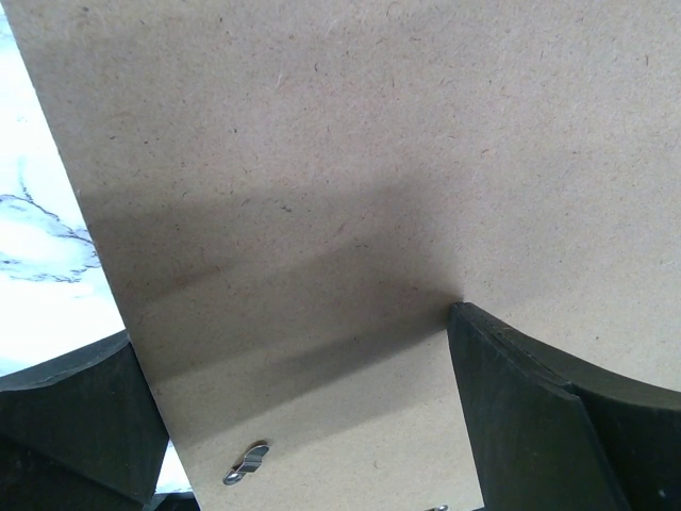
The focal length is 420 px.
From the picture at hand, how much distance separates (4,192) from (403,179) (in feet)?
0.540

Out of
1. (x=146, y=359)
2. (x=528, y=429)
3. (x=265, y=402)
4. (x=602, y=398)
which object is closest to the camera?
(x=602, y=398)

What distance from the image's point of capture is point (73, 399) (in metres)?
0.077

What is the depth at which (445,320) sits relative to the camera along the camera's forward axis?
14.3cm

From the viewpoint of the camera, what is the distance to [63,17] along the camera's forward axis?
78 millimetres

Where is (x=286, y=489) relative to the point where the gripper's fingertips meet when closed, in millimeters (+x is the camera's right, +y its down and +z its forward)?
(-15, 67, 6)

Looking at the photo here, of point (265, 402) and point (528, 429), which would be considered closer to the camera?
point (528, 429)

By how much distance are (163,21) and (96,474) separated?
93mm

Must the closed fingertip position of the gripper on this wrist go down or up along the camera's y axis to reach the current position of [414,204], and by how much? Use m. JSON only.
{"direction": "up", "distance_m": 0.035}

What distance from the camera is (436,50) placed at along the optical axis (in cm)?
10.2

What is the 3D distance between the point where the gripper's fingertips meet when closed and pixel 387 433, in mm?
55

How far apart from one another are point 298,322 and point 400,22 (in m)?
0.083

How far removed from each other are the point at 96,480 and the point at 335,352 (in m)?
0.071

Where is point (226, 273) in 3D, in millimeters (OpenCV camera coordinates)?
(-31, 3, 110)

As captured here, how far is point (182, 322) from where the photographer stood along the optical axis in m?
0.111

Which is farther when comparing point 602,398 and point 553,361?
point 553,361

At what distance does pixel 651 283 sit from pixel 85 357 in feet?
0.673

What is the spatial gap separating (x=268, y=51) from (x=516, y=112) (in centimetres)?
7.0

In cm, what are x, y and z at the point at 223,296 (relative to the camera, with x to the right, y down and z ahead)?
(-3.2, 1.0, 11.2)

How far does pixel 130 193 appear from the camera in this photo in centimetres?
9.4

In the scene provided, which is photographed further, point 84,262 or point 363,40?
point 84,262

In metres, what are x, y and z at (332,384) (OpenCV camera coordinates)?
(-0.004, 0.041, 0.139)

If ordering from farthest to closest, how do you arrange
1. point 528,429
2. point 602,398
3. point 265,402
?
point 265,402
point 528,429
point 602,398

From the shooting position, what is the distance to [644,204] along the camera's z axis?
5.97 inches

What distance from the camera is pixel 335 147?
0.342 feet

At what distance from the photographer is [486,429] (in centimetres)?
11.0

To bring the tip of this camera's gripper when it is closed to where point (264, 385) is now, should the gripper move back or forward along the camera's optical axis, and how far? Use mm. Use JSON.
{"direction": "back", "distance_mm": 19}
